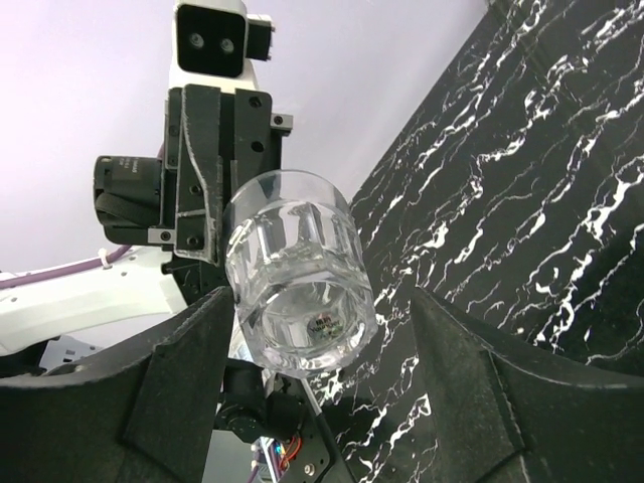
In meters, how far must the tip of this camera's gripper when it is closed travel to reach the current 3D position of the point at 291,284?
0.028

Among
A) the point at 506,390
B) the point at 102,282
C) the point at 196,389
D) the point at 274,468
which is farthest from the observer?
the point at 274,468

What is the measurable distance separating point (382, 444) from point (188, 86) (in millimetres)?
422

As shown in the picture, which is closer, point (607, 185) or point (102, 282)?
point (102, 282)

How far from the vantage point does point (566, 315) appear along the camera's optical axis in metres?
0.369

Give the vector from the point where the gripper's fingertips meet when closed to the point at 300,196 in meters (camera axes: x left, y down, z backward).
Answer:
(0.008, -0.039, -0.008)

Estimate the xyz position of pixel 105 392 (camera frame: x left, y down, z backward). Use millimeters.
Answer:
(35, 24, -63)

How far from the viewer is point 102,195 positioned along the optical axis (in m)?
0.284

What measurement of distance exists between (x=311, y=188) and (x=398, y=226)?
0.452 m

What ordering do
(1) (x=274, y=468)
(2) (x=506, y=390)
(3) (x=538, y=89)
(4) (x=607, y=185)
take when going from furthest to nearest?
1. (1) (x=274, y=468)
2. (3) (x=538, y=89)
3. (4) (x=607, y=185)
4. (2) (x=506, y=390)

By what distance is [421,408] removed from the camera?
0.439m

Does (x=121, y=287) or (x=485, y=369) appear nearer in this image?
(x=485, y=369)

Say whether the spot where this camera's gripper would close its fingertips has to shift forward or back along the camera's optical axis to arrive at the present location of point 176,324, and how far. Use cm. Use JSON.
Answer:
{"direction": "back", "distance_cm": 4.4}

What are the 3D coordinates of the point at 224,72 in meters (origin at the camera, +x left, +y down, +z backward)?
(0.064, -0.109, -0.246)

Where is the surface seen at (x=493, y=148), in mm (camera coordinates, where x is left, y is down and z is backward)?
(-225, -131, -527)

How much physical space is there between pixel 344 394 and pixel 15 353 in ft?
1.230

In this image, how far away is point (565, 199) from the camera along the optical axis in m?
0.420

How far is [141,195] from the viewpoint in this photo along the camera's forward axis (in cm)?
29.2

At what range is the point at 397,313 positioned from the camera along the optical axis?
0.526 meters

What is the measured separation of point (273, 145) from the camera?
0.248 metres

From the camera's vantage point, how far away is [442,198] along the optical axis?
559 mm

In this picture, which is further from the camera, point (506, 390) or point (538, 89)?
point (538, 89)

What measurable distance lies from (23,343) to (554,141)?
59.1cm

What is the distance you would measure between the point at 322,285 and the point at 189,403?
0.169ft

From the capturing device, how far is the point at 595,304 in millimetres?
354

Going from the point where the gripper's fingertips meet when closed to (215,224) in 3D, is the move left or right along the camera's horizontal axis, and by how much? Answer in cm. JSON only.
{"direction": "left", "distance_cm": 4.9}

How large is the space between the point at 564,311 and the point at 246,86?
1.128ft
